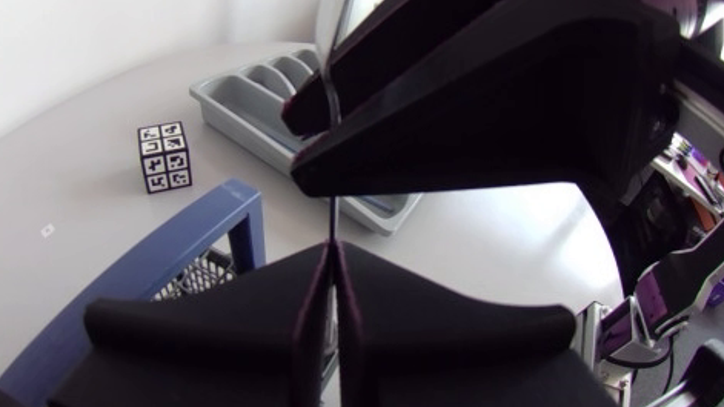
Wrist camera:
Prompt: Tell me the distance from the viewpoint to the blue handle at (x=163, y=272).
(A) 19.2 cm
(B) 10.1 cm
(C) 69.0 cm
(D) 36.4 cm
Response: (B)

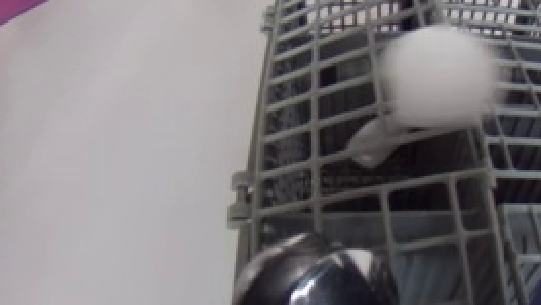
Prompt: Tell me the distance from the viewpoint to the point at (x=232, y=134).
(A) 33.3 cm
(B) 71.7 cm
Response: (A)

